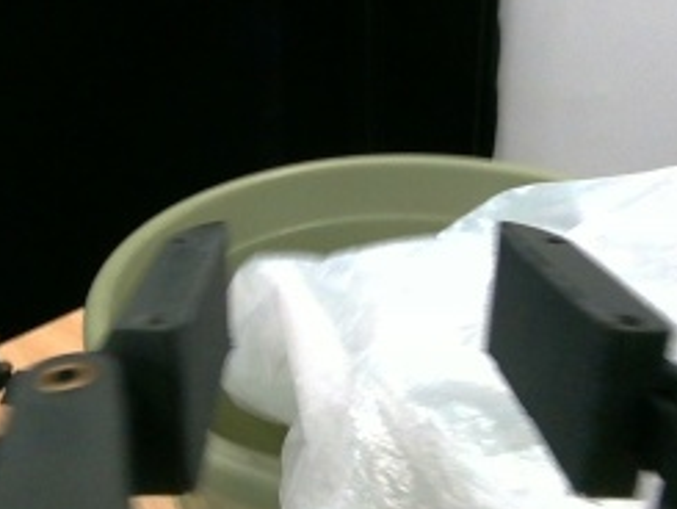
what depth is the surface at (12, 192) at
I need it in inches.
~45.8 in
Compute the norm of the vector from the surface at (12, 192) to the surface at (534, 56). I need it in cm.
~149.5 cm
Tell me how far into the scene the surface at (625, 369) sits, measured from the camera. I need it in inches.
~2.9 in
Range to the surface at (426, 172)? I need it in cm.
~31.1 cm
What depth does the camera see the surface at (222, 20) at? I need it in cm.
~136.2 cm
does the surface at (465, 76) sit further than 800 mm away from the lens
yes
